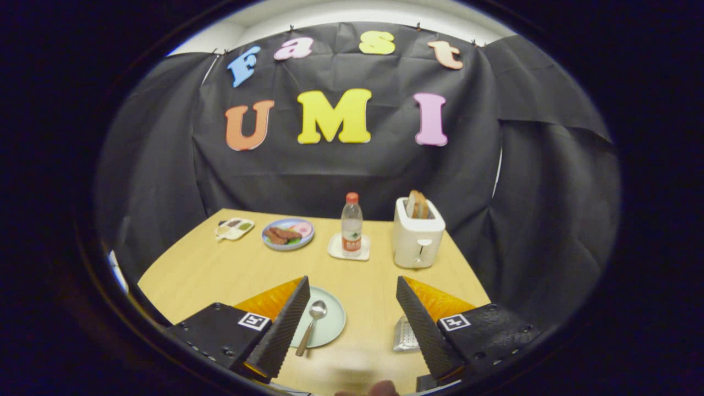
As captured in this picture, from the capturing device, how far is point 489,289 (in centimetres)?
60.4

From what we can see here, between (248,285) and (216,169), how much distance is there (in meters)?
0.836

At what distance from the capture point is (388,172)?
0.799 m

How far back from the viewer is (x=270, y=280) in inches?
15.83

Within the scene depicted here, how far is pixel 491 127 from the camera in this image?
628 mm

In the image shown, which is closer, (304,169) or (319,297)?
(319,297)

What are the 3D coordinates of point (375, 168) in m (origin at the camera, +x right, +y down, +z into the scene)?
(0.085, -0.169, 0.795)

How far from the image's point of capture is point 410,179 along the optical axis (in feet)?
2.647

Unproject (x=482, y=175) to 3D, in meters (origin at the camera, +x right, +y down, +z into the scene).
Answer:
(0.638, -0.148, 0.732)

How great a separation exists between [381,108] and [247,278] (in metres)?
0.912

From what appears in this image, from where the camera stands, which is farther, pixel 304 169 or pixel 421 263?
pixel 304 169

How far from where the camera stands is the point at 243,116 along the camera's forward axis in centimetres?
69.7

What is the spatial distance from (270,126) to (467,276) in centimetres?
107.4

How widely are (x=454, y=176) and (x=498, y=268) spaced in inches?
23.69

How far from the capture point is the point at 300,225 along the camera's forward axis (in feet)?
2.260

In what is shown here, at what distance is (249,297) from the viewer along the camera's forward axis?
1.061ft

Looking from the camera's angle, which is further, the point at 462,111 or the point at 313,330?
the point at 462,111

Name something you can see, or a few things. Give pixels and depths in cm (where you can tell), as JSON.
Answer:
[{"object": "blue plate", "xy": [288, 234], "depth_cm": 60.0}, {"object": "spoon", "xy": [311, 325], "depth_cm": 27.0}, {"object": "water bottle", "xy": [352, 224]}, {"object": "small white dish", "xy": [234, 227], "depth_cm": 62.0}, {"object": "toaster", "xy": [418, 236], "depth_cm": 41.9}, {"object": "white coaster", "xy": [336, 248], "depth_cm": 57.1}]
